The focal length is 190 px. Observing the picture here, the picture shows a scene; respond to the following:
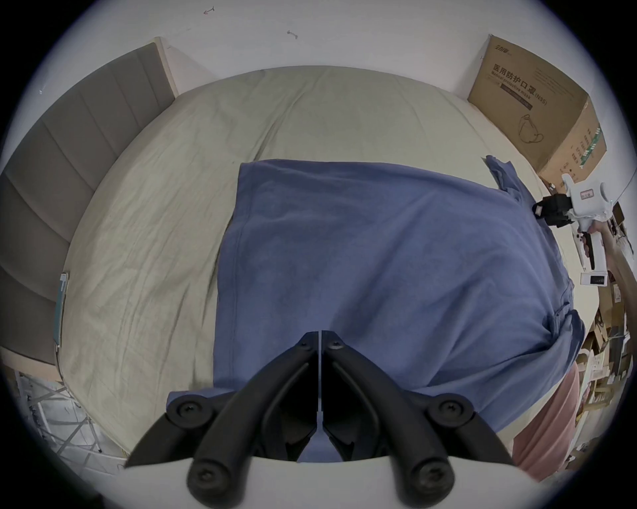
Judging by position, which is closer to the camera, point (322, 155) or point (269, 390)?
point (269, 390)

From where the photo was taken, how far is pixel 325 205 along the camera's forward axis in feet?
0.629

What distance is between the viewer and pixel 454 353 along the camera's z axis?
0.431 ft

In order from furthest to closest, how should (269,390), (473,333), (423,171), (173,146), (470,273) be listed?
(173,146) → (423,171) → (470,273) → (473,333) → (269,390)

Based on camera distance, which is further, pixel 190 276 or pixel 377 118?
pixel 377 118

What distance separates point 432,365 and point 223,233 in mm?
234

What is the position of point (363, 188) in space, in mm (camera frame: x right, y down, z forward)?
(51, -77, 204)

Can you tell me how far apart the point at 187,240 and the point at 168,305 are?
0.073 metres

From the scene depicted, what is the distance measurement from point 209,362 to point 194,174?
9.60 inches

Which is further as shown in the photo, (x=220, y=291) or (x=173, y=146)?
(x=173, y=146)

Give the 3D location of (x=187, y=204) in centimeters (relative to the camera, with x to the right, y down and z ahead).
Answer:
(-16.5, -6.4, 19.5)

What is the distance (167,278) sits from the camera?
156 mm

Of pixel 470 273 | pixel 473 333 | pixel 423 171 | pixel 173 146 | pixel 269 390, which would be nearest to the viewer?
pixel 269 390

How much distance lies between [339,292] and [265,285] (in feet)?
0.206

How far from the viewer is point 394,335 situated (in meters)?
0.140

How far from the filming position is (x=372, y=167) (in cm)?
22.1

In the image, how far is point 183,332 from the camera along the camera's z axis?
0.135m

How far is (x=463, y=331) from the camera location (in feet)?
0.455

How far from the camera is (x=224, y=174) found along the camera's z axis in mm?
214

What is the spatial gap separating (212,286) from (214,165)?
7.07 inches

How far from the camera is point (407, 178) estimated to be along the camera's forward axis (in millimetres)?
215

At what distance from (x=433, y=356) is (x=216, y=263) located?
8.52 inches

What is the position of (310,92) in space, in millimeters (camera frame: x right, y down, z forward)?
(-20, -393, 343)
